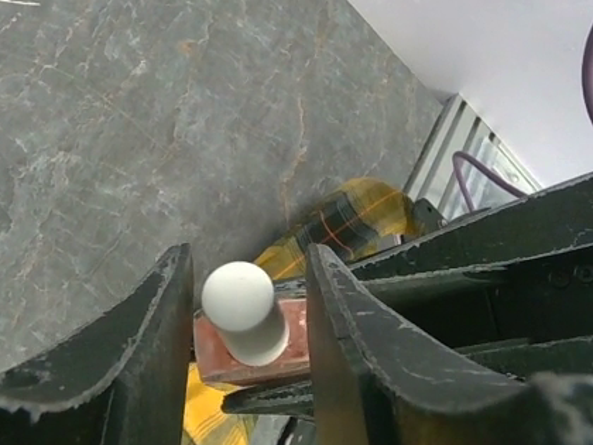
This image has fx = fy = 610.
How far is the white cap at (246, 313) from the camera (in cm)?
13.6
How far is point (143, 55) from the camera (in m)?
0.534
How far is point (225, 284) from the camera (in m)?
0.127
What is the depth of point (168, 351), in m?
0.094
